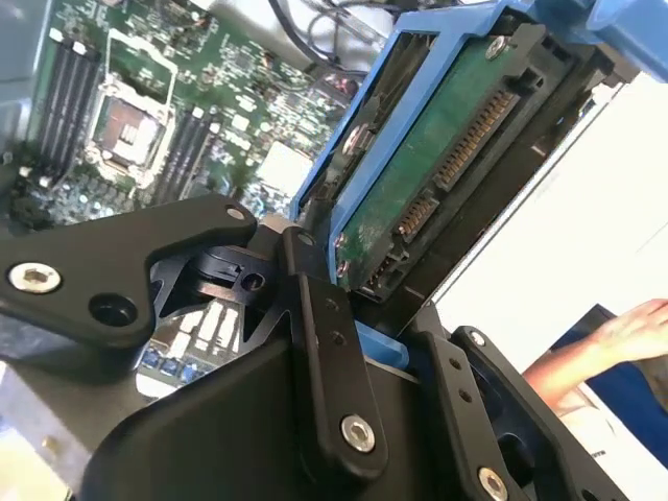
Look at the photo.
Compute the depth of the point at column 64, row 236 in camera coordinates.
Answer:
0.075 m.
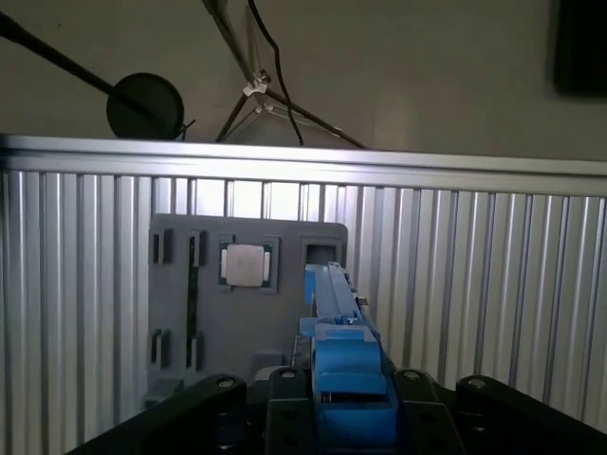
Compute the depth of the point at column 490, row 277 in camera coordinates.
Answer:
0.400 m.
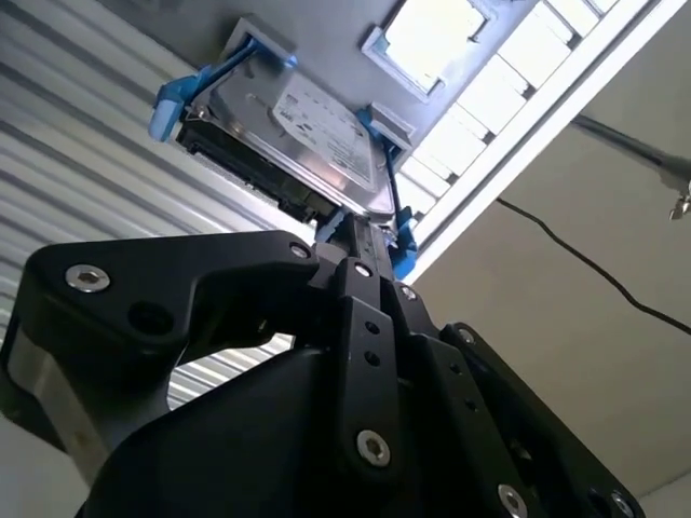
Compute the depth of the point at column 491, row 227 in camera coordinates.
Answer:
1.327 m.
